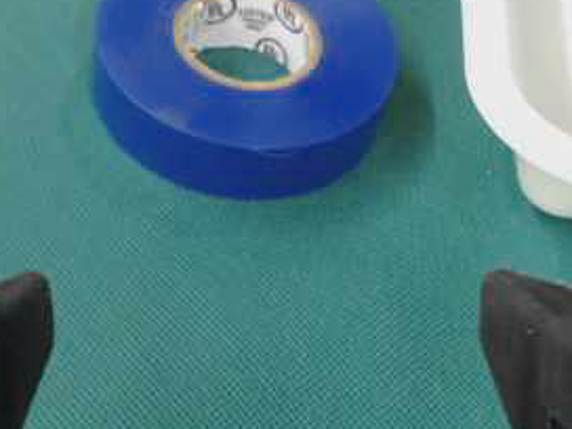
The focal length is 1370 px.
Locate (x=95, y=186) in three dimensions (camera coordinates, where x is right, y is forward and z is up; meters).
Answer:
(-0.044, 0.317, 0.007)

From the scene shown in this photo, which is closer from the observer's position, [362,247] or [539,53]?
[362,247]

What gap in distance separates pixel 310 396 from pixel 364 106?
73 mm

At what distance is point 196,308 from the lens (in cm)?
29.8

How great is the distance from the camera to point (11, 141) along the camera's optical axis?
1.057 feet

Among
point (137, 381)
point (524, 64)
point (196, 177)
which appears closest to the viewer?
point (137, 381)

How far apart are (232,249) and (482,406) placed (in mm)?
66

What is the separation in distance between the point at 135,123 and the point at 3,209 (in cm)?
3.6

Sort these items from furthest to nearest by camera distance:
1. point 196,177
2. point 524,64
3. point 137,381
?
point 524,64 → point 196,177 → point 137,381

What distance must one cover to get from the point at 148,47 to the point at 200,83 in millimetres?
17

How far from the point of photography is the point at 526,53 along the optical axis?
1.201ft

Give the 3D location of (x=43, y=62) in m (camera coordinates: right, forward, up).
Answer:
(-0.060, 0.341, 0.038)

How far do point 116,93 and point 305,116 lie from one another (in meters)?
0.04

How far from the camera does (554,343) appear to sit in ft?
0.42

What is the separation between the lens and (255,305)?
0.30 m

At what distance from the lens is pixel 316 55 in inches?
12.98

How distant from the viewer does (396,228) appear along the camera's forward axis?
321mm

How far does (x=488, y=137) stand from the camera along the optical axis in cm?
34.6

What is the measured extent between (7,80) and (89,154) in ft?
0.10

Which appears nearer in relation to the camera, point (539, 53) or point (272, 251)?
point (272, 251)

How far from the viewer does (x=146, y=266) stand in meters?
0.30

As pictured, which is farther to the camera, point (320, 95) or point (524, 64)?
point (524, 64)

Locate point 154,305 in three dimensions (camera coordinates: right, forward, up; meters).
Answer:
(-0.029, 0.297, -0.020)
